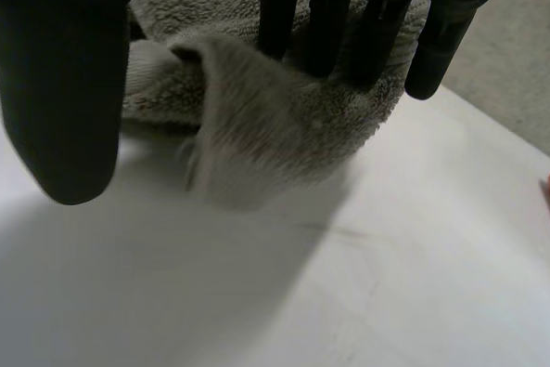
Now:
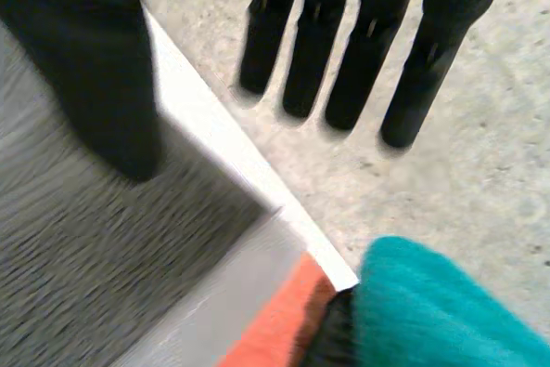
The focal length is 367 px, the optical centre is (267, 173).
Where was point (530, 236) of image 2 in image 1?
out of view
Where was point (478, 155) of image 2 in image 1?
out of view
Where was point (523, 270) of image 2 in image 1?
out of view
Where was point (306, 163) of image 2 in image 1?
[511, 93]
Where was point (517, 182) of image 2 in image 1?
out of view
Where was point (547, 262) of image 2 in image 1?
out of view
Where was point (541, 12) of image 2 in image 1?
out of view
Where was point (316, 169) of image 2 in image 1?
[523, 96]
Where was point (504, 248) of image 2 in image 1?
out of view
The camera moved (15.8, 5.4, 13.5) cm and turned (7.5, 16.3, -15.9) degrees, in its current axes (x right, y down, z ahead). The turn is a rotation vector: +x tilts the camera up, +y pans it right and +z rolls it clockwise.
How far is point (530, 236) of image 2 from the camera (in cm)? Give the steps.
In image 1: out of view, so can't triangulate
Depth by eye ~ 45.6 cm
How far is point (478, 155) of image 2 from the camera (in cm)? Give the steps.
In image 1: out of view, so can't triangulate
Depth by eye ~ 45.2 cm
